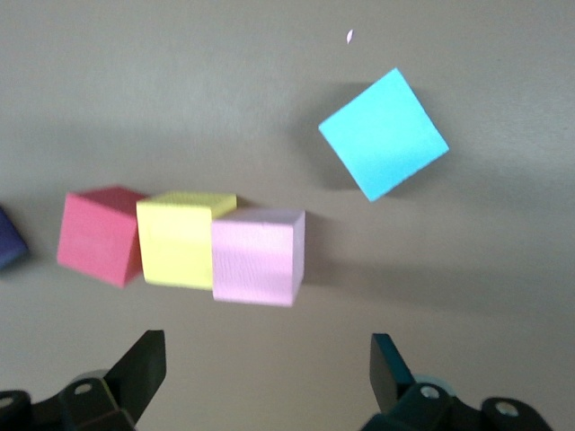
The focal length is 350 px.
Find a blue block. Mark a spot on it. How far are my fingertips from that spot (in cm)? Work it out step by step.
Where the fingertips would meet: pixel (268, 351), depth ≈ 16.4 cm
Blue block: pixel (384, 133), depth ≈ 22.1 cm
Ahead = object depth − fingertip depth = 22.1 − 16.4 = 5.7 cm
Right of the fingertips ≈ 7.0 cm
Down from the fingertips ≈ -11.7 cm
Distance = √(ahead² + right² + down²) = √(5.7² + 7.0² + (-11.7)²) = 14.8 cm
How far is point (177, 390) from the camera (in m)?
0.362
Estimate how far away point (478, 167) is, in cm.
27.2
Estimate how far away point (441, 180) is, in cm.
27.8
